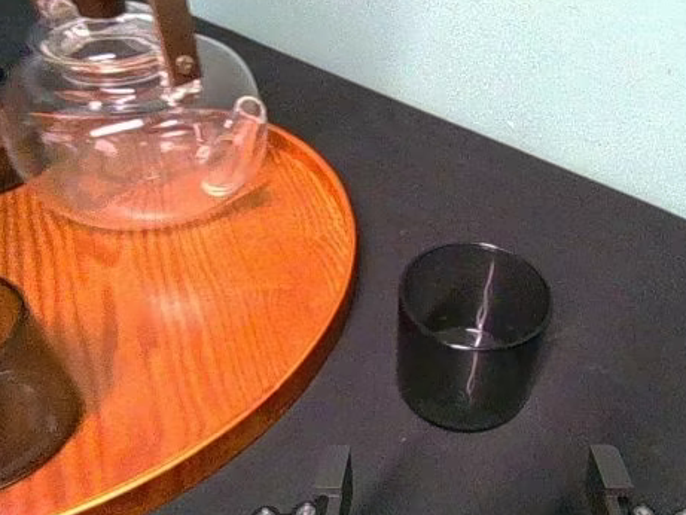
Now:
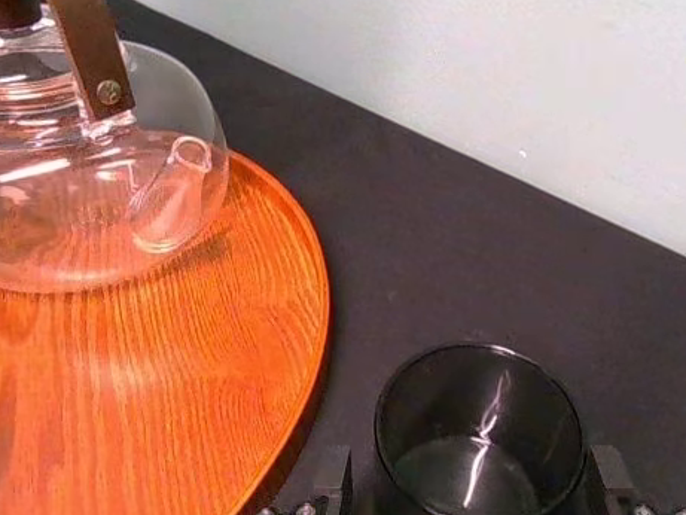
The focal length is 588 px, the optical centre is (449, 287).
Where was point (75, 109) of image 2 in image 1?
[155, 80]
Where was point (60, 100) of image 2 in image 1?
[141, 74]
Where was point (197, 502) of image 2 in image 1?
[261, 371]
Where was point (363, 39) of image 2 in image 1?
[373, 30]
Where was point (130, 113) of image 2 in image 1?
[197, 83]
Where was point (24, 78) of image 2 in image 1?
[114, 56]
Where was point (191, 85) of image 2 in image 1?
[236, 65]
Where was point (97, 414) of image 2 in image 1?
[178, 315]
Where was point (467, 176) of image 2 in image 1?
[464, 143]
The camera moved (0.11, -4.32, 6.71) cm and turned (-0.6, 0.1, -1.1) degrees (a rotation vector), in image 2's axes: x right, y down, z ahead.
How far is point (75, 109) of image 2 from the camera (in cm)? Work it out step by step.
Match in image 1: (155, 80)
Lens distortion: small
With the camera's turn undone = (155, 80) rotated by (0.6, -0.1, 1.1) degrees = (157, 67)
Parallax in x = 157 - 75 = 82 px
Pixels from centre = 157 - 449 = -292 px
Depth = (focal length · move right - pixels from centre · move ahead) / parallax = (588 · 0.11 - (-292) · 6.71) / 82 = (64.68 - (-1959.32)) / 82 = 2024 / 82 = 24.7 cm
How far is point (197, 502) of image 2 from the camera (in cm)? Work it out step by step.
Match in image 1: (261, 371)
Lens distortion: small
With the camera's turn undone = (261, 371) rotated by (0.6, -0.1, 1.1) degrees = (259, 361)
Parallax in y = 361 - 502 = -141 px
Pixels from centre = 361 - 287 = 74 px
Depth = (focal length · move down - pixels from centre · move ahead) / parallax = (588 · (-4.32) - 74 · 6.71) / (-141) = (-2540.16 - 496.54) / (-141) = -3036.7 / (-141) = 21.5 cm
